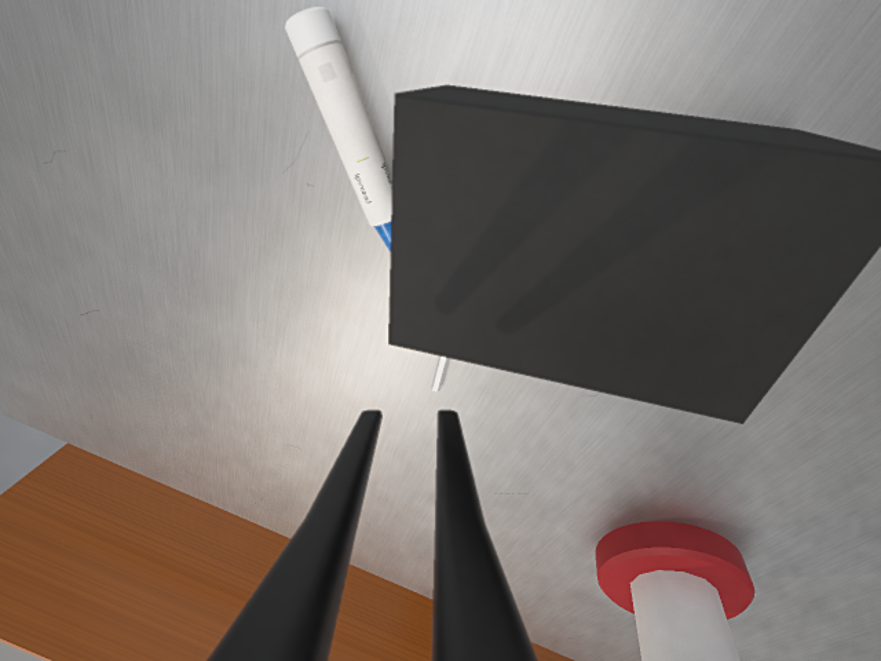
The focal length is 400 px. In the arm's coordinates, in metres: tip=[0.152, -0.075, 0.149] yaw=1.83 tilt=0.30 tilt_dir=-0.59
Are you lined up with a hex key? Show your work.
Hex key: pixel (439, 373)
Where the gripper would land: (462, 287)
Offset right in the picture ≈ -0.011 m
Offset up in the picture ≈ -0.053 m
Picture right, in the arm's axes = (cos(yaw), sin(yaw)) = (cos(1.83), sin(1.83)) = (-0.256, 0.967)
Picture up, in the arm's axes = (-sin(yaw), cos(yaw)) = (-0.967, -0.256)
Move = offset right · picture right + offset up · picture up = -0.011 · (-0.256, 0.967) + (-0.053) · (-0.967, -0.256) = (0.054, 0.003) m
Goal = tip + move = (0.152, -0.075) + (0.054, 0.003) = (0.206, -0.072) m
Distance to move = √(0.054² + 0.003²) = 0.054 m
Lined up (within 0.02 m)? 0.054 ≥ 0.02, so no
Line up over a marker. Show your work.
Marker: pixel (344, 113)
Where the gripper would land: (462, 287)
Offset right in the picture ≈ -0.044 m
Offset up in the picture ≈ 0.075 m
Picture right, in the arm's axes = (cos(yaw), sin(yaw)) = (cos(1.83), sin(1.83)) = (-0.256, 0.967)
Picture up, in the arm's axes = (-sin(yaw), cos(yaw)) = (-0.967, -0.256)
Move = offset right · picture right + offset up · picture up = -0.044 · (-0.256, 0.967) + 0.075 · (-0.967, -0.256) = (-0.061, -0.062) m
Goal = tip + move = (0.152, -0.075) + (-0.061, -0.062) = (0.091, -0.137) m
Distance to move = √((-0.061)² + (-0.062)²) = 0.087 m
Lined up to begin with (within 0.02 m)? 0.087 ≥ 0.02, so no
